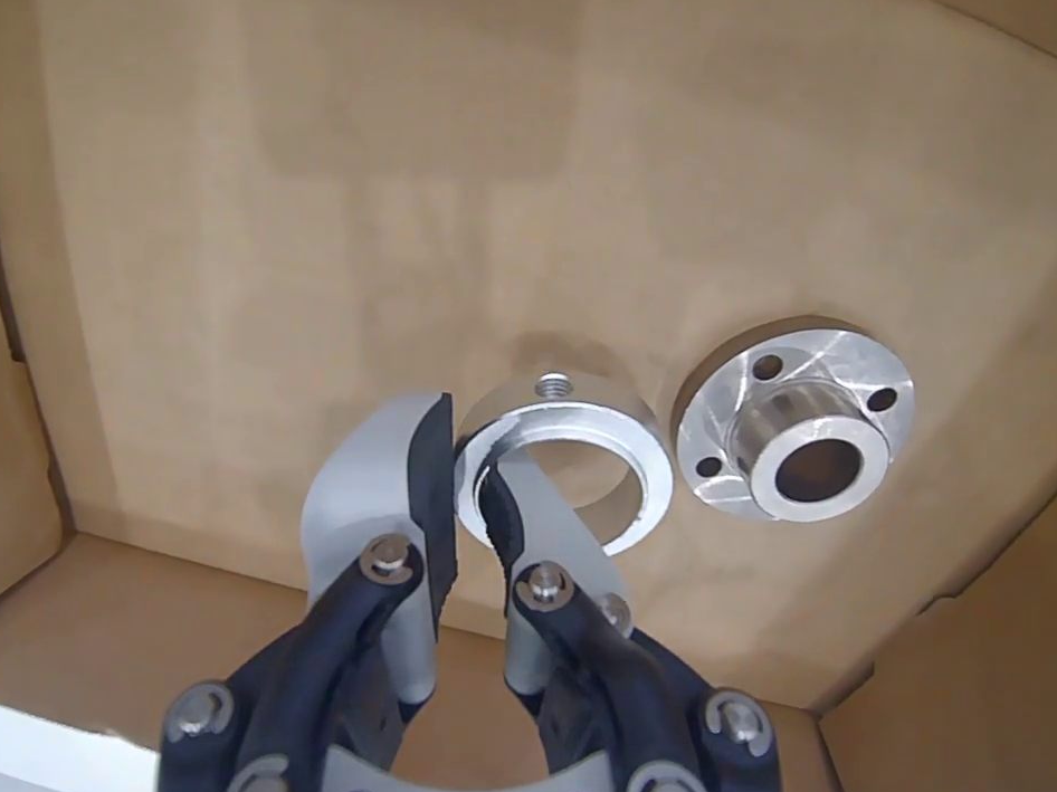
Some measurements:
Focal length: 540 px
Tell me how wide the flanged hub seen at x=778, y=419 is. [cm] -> 5.7
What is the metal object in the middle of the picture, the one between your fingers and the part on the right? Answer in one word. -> Ring
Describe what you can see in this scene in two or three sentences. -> Your two-fingered gripper reaches down into a cardboard box holding two silver metal parts. One is a ring-shaped collar with a threaded hole in its side, and to its right is a round flange with a raised central hub and small holes around it.
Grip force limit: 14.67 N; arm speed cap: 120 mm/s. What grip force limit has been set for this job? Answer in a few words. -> 14.67 N
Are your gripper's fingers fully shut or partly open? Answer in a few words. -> Partly open
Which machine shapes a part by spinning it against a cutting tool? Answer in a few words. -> A lathe
